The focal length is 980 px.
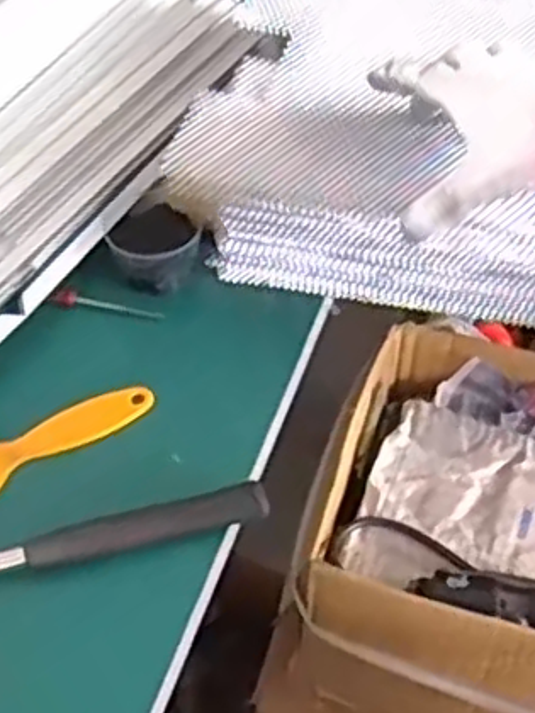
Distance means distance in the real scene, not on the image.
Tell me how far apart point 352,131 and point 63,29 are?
237 mm

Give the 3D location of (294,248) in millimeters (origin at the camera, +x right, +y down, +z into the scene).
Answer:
(19, -72, 659)

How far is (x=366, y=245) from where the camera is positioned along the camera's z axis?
25.62 inches

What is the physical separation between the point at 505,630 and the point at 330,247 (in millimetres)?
279

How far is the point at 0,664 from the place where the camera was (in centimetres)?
54.9

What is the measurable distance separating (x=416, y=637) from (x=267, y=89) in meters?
0.37

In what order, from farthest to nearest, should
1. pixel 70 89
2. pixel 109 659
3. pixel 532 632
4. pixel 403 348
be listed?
pixel 403 348
pixel 70 89
pixel 532 632
pixel 109 659

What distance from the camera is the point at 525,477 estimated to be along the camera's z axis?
2.506 ft

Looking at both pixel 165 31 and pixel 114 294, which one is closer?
pixel 114 294

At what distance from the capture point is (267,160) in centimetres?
63.8

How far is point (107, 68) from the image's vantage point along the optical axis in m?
0.73

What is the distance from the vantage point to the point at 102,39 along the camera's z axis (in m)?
0.73

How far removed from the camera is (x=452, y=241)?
0.63 metres

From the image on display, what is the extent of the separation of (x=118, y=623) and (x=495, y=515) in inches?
12.48

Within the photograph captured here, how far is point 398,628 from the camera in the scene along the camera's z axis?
65.4 centimetres

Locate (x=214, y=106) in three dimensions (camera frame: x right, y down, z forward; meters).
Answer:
(-0.033, -0.158, 0.629)

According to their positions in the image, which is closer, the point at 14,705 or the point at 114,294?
the point at 14,705

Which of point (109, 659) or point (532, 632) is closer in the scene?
point (109, 659)

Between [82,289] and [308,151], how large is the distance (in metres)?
0.18

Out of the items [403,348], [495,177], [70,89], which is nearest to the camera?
[495,177]

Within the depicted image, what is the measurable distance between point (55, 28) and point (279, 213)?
21.9 centimetres

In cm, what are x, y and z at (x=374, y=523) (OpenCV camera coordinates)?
(8.1, 12.6, 73.3)

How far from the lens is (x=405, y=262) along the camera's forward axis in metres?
0.65
